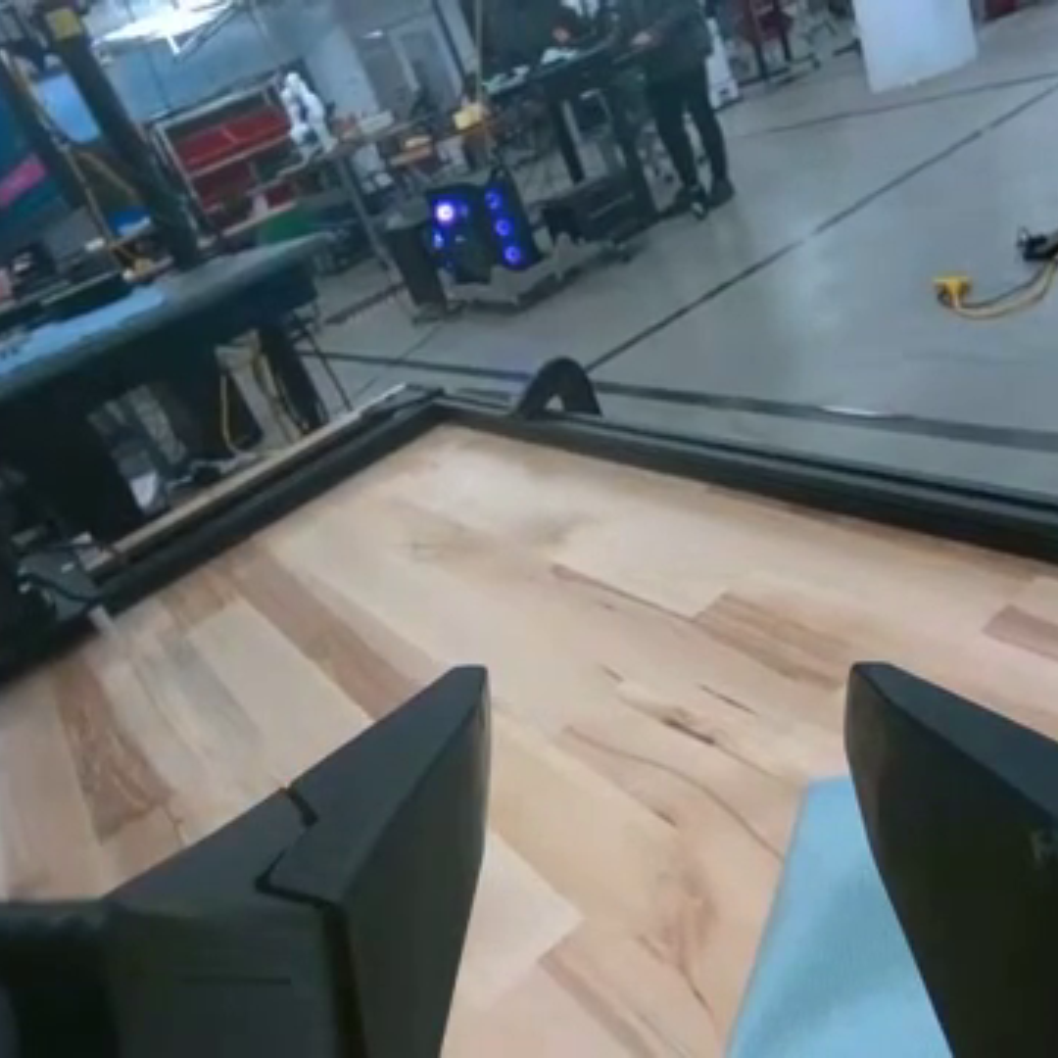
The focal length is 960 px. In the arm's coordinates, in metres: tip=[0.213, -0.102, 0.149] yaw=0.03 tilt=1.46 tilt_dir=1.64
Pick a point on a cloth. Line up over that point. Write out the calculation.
Cloth: at (839, 1003)
Where the gripper would land: below the picture
Offset right in the picture ≈ 0.008 m
Offset up in the picture ≈ 0.071 m
Picture right, in the arm's axes = (cos(yaw), sin(yaw)) = (cos(0.03), sin(0.03)) = (1.000, 0.030)
Picture up, in the arm's axes = (-sin(yaw), cos(yaw)) = (-0.030, 1.000)
Move = offset right · picture right + offset up · picture up = 0.008 · (1.000, 0.030) + 0.071 · (-0.030, 1.000) = (0.006, 0.071) m
Goal = tip + move = (0.213, -0.102) + (0.006, 0.071) = (0.219, -0.031) m
Length of the move = √(0.006² + 0.071²) = 0.071 m
Already lined up (within 0.02 m)? 0.071 ≥ 0.02, so no
